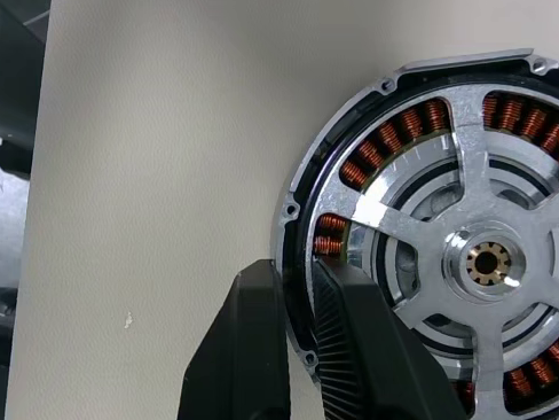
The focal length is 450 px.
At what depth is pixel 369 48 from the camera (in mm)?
134

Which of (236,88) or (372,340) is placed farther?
(236,88)

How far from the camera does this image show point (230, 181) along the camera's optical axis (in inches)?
4.88

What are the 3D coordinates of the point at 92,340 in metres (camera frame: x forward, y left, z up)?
(0.117, 0.050, -0.035)

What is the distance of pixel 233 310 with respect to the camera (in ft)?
0.24

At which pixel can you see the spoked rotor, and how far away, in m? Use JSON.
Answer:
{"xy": [485, 261], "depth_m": 0.101}

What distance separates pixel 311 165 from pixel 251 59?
0.04 m

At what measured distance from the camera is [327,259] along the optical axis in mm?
98

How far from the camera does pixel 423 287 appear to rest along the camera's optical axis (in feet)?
0.33

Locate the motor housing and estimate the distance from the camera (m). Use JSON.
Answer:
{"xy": [454, 258], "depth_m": 0.099}

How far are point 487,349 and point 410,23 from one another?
3.65 inches

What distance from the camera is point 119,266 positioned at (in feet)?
0.39

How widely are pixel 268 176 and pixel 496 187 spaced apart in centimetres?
5.5

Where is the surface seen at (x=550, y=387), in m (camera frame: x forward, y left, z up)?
(0.106, -0.061, -0.040)

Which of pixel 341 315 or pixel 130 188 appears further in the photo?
pixel 130 188

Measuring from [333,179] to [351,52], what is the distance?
0.155ft

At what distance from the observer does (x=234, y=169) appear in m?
0.12

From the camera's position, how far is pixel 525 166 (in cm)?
10.6

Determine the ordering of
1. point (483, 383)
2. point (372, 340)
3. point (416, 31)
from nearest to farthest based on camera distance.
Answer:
point (372, 340)
point (483, 383)
point (416, 31)
